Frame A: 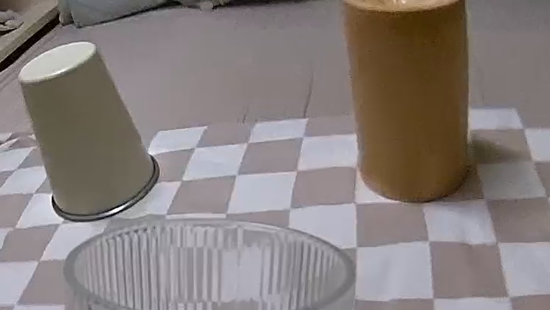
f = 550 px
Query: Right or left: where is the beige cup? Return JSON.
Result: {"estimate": "left"}
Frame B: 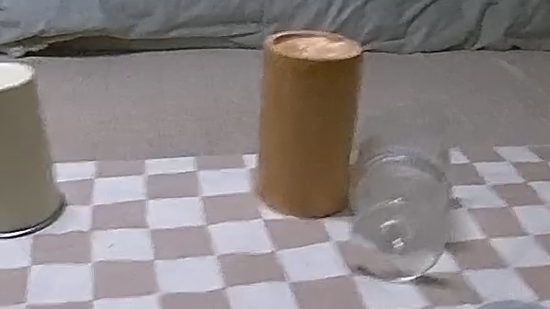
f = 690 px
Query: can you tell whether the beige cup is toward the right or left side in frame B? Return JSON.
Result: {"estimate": "left"}
